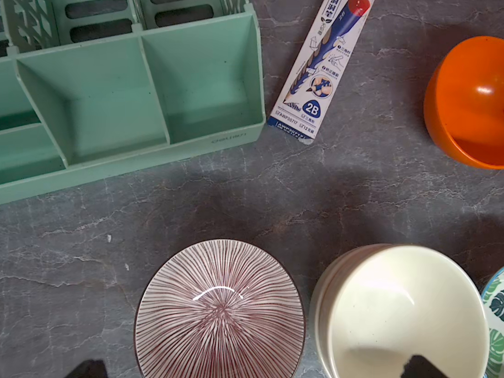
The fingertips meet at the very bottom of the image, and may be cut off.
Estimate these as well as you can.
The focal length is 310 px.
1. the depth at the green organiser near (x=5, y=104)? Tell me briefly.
It's 238 mm away.
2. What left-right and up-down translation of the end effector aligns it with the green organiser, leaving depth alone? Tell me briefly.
I'd say 192 mm to the left and 41 mm up.
